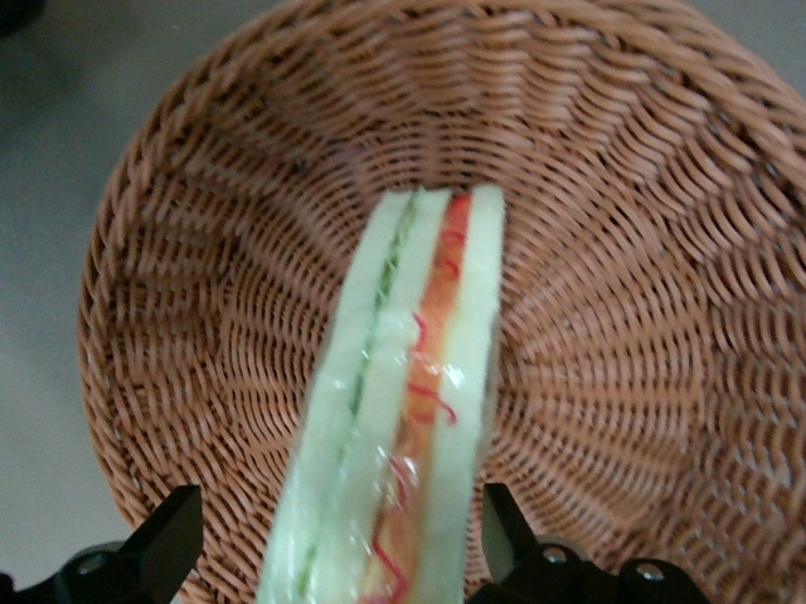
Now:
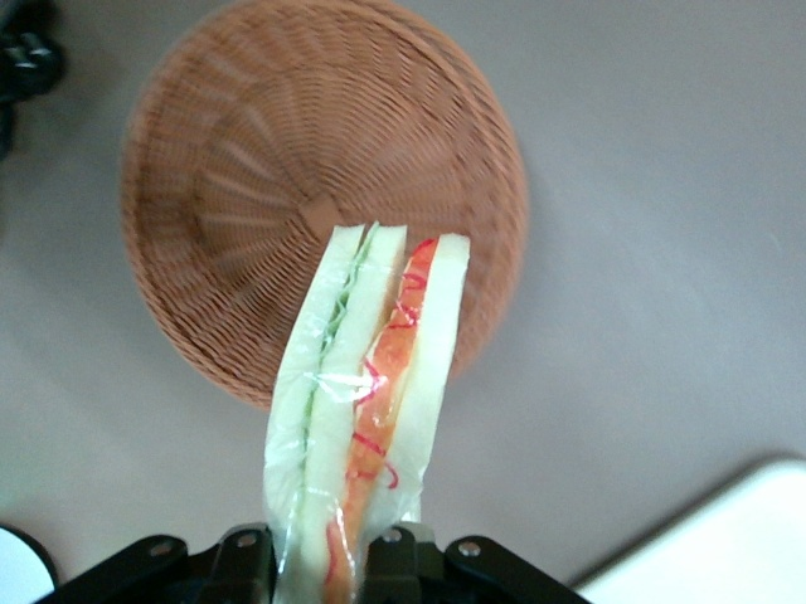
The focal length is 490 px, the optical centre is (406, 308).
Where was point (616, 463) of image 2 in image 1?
out of view
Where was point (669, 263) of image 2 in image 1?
out of view
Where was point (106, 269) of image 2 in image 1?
[50, 337]
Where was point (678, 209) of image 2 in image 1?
out of view
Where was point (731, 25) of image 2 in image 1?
out of view
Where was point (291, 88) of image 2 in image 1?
[436, 140]
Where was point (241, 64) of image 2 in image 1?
[360, 81]
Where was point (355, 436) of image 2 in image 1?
moved
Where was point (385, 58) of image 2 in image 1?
[650, 141]
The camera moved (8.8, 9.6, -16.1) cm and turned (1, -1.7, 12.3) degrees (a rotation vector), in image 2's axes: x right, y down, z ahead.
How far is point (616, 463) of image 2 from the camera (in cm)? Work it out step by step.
Match in image 1: out of view, so can't triangulate
Depth ≈ 38.7 cm
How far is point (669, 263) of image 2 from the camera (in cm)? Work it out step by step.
Match in image 1: out of view, so can't triangulate
Depth ≈ 34.9 cm
